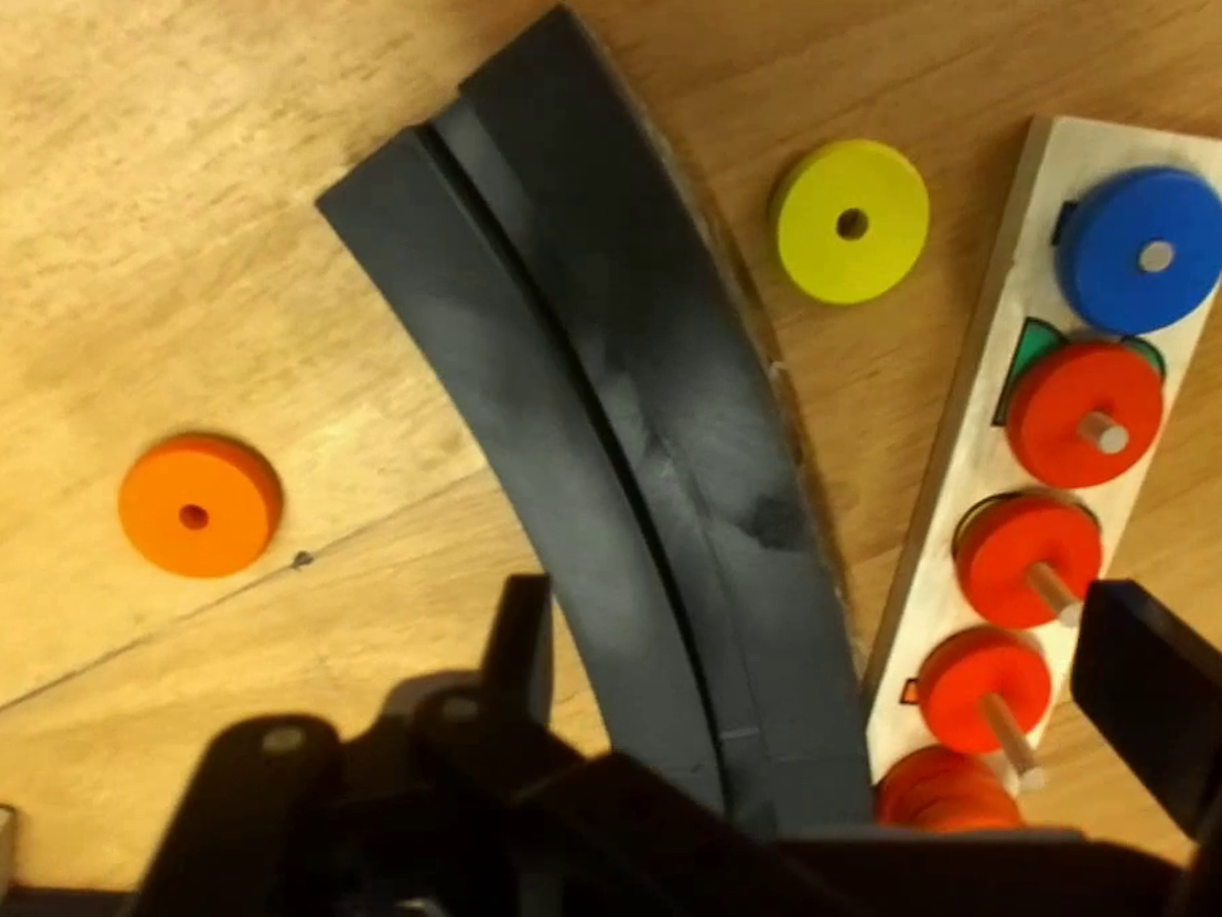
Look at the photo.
**Question:** If the yellow disc seen at [853, 194] is tapped gently on its left side as the camera sees it, so it shifts a bit, are the curved black strip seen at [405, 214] and the yellow disc seen at [853, 194] further apart or closer together afterwards?
(A) closer together
(B) further apart
**Answer:** B

**Question:** If the arm on the image's left takes whichever of the two is further left, which does it take, the yellow disc seen at [853, 194] or the blue disc seen at [1141, 251]?
(A) the yellow disc
(B) the blue disc
**Answer:** A

**Question:** Which edge of the photo, left or right, is the curved black strip farther from?
(A) left
(B) right
**Answer:** B

**Question:** Turn this photo 90° to the right: does the blue disc seen at [1141, 251] end up above or below the orange coin seen at [202, 493]?
(A) below
(B) above
**Answer:** A

